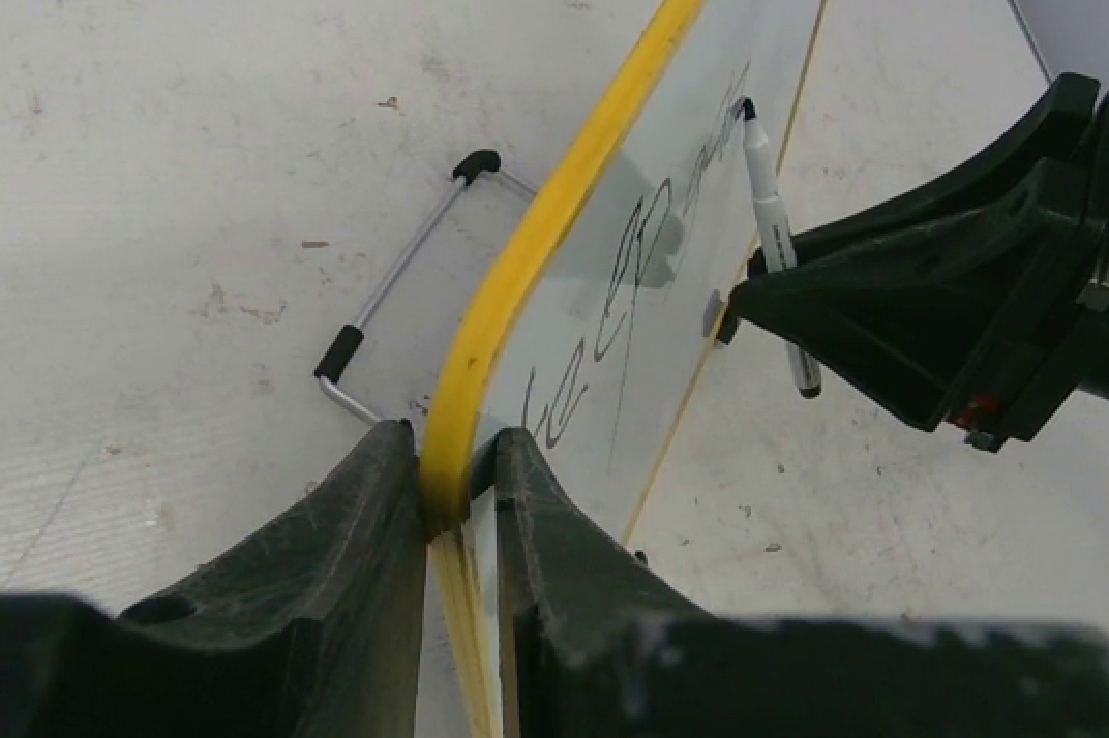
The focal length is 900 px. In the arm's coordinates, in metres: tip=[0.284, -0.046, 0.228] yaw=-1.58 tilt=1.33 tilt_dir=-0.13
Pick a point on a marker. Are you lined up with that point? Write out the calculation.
Marker: pixel (766, 228)
Where the gripper would land if lowered vertically: (454, 443)
Gap right in the image ≈ 0.144 m
Gap up in the image ≈ 0.116 m
Image right, in the arm's axes = (cos(yaw), sin(yaw)) = (cos(-1.58), sin(-1.58)) = (-0.009, -1.000)
Image up, in the arm's axes = (-sin(yaw), cos(yaw)) = (1.000, -0.009)
Move = gap right * image right + gap up * image up = 0.144 * (-0.009, -1.000) + 0.116 * (1.000, -0.009) = (0.115, -0.145) m
New position = tip + move = (0.284, -0.046) + (0.115, -0.145) = (0.399, -0.191) m
Distance to move = sqrt(0.115^2 + (-0.145)^2) = 0.185 m
Lined up (within 0.02 m)? 0.185 >= 0.02, so no
